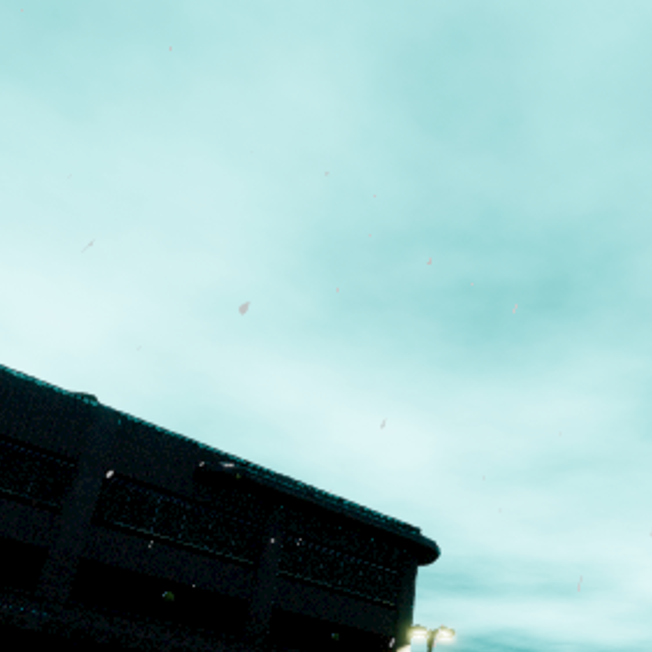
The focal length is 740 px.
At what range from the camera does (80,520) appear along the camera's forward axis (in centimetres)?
2680

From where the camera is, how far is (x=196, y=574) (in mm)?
28767

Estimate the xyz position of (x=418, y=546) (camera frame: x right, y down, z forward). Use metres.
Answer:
(4.60, 10.82, 34.65)

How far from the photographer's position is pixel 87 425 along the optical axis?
28556mm

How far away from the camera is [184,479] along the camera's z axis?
3007 centimetres

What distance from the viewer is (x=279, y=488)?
31.0 metres

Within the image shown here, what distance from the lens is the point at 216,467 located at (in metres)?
30.0

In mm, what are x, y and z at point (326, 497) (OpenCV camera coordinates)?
(172, 8144, 34012)

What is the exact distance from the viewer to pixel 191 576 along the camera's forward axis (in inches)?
1127

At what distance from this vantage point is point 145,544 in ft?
92.1

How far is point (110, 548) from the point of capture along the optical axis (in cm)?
2724
